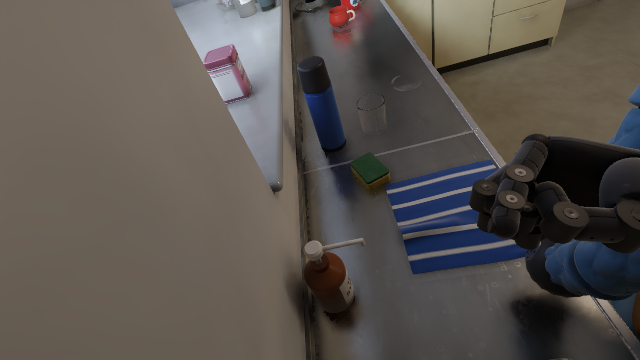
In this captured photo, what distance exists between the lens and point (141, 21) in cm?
29.6

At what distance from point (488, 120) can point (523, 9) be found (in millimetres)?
831

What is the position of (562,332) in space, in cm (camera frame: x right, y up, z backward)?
(37.9, -23.8, -50.3)

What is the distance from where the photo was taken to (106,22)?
0.247 metres

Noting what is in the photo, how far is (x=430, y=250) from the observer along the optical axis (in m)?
0.651

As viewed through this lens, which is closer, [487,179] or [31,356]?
[31,356]

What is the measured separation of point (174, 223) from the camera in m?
0.272

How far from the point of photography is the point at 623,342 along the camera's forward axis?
1.562ft

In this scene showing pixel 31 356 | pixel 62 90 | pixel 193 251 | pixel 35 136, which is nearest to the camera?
pixel 31 356

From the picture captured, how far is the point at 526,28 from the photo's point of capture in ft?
7.326

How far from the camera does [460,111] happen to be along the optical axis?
0.914 meters

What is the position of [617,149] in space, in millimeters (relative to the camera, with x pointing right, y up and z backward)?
(199, 20, -215)

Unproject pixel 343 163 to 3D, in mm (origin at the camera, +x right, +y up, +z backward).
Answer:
(65, 46, -892)

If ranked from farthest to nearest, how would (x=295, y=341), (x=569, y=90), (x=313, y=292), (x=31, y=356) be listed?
(x=569, y=90) → (x=313, y=292) → (x=295, y=341) → (x=31, y=356)

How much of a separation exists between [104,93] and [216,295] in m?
0.198

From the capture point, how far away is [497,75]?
7.535ft

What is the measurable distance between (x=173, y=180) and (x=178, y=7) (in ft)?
6.124

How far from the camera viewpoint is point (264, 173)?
24.10 inches

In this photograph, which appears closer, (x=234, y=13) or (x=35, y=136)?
(x=35, y=136)

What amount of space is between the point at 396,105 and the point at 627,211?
2.861ft

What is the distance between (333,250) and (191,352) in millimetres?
476

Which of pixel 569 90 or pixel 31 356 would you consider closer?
pixel 31 356

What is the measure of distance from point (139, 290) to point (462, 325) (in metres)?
0.519
